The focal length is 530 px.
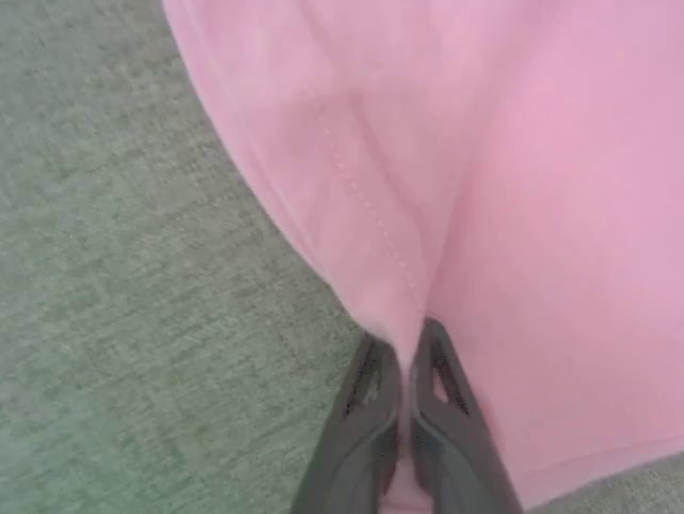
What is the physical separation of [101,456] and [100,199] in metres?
0.051

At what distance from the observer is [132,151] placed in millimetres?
117

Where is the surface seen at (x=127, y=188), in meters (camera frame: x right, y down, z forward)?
(-0.044, -0.014, 0.116)

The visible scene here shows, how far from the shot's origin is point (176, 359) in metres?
0.112

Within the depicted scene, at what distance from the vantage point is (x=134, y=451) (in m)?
0.110

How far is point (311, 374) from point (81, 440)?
0.045 meters

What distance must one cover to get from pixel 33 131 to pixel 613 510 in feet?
0.502

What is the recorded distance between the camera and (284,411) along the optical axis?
0.112 m

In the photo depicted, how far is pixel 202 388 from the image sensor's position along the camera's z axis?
0.366 ft

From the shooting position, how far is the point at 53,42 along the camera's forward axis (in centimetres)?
12.0

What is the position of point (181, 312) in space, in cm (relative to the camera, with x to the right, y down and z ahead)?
(-3.2, 1.2, 11.3)

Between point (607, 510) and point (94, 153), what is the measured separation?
0.457 feet

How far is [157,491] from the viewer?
0.358 ft

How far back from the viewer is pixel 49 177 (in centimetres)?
11.6

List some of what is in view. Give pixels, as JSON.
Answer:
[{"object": "stitched hem", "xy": [374, 231]}]
